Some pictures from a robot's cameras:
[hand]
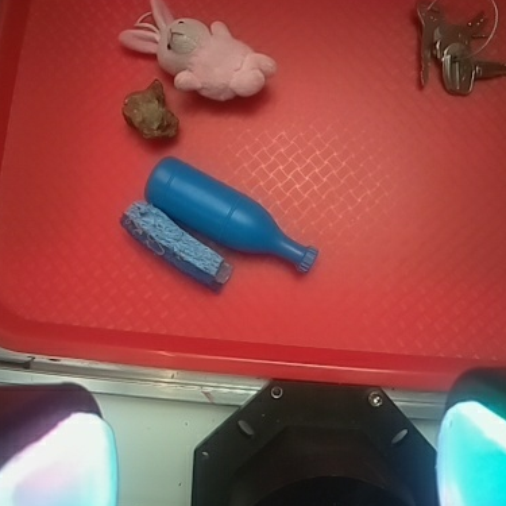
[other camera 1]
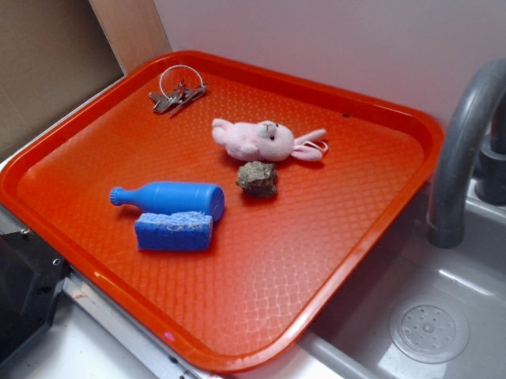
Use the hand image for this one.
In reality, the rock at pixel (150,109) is 2.8 cm wide.
